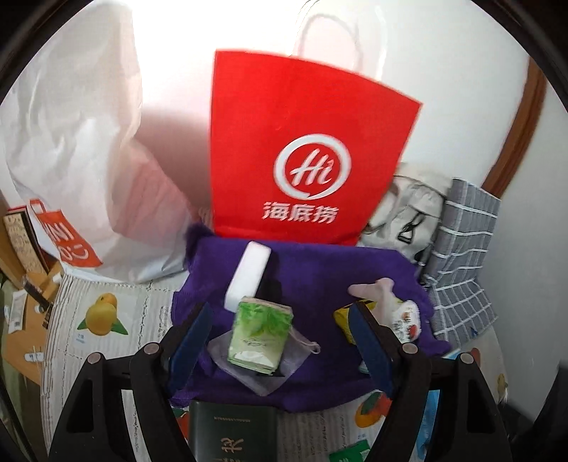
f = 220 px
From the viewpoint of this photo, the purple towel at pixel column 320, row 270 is 32.6 cm away.
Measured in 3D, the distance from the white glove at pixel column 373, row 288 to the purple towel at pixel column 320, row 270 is 8.9 cm.
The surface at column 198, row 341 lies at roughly 8.6 cm from the camera.
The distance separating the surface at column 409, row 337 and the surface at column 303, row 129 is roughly 28.5 cm.
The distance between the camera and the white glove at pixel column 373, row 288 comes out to 26.4 cm.
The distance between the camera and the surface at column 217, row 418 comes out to 13.7 cm.
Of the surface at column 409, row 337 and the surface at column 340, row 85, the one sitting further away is the surface at column 409, row 337.
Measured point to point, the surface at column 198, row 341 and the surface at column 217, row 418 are 11.5 cm apart.
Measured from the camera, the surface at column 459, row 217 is 24.9 cm away.
